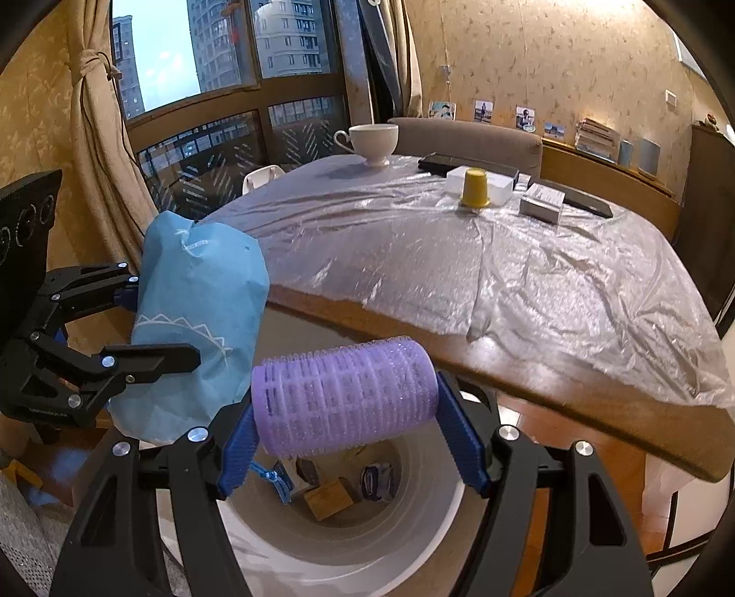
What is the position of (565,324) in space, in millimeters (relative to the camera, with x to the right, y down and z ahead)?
(140, 8, 150)

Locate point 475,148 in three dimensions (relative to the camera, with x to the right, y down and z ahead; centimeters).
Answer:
(63.8, -86.1, 121.3)

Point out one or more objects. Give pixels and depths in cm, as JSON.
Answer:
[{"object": "roller", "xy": [345, 400], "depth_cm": 10.3}, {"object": "pouch", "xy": [198, 326], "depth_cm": 12.9}]

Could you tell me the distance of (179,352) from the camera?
0.119m

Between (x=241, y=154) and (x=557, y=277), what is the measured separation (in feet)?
4.507

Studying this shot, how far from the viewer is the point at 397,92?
128.6 centimetres

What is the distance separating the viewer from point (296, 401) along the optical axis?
0.100 m

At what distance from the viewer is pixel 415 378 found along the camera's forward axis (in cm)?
10.8

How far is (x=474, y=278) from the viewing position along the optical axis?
194 millimetres

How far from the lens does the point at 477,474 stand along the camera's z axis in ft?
0.200

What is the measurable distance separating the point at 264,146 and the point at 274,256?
124.9 centimetres

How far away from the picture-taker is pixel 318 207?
318 millimetres

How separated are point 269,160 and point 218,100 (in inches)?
17.26

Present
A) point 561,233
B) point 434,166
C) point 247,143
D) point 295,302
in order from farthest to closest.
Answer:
point 247,143
point 434,166
point 561,233
point 295,302

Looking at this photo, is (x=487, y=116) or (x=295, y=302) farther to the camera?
(x=487, y=116)

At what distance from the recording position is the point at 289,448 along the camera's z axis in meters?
0.096

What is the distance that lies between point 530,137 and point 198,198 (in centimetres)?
164.1

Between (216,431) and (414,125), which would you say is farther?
(414,125)
